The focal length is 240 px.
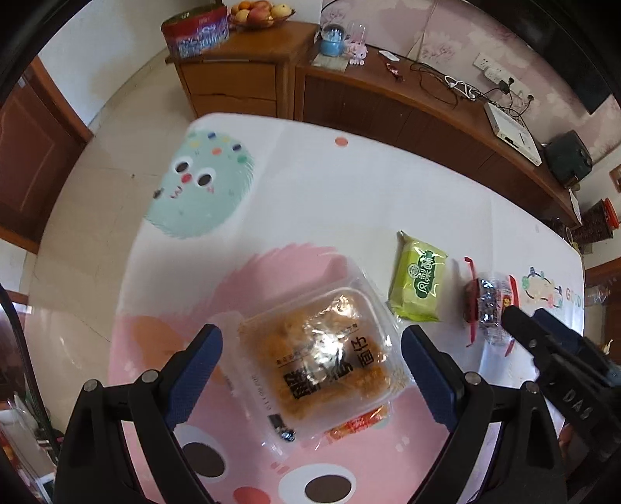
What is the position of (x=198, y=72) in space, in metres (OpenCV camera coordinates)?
(-0.411, -0.710, 0.604)

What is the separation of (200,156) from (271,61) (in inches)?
25.32

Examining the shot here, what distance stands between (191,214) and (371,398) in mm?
197

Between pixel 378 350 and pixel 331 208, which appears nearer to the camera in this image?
pixel 378 350

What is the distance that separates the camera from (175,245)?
179mm

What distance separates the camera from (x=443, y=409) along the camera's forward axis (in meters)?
0.062

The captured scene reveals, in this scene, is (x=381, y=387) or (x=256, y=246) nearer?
(x=381, y=387)

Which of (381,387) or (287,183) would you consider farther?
(287,183)

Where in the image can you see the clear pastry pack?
(322, 357)

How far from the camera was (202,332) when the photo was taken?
9.7cm

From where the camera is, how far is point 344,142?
21.2 cm

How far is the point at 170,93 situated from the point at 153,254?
5.315 ft

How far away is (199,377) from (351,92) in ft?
3.219

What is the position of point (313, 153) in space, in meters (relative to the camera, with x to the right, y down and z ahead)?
(0.004, -0.102, 0.206)

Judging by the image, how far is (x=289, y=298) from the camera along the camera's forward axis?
175 millimetres

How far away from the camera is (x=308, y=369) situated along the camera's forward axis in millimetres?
124

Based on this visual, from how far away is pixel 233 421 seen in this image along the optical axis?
0.492 ft

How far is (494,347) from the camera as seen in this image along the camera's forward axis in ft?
0.574
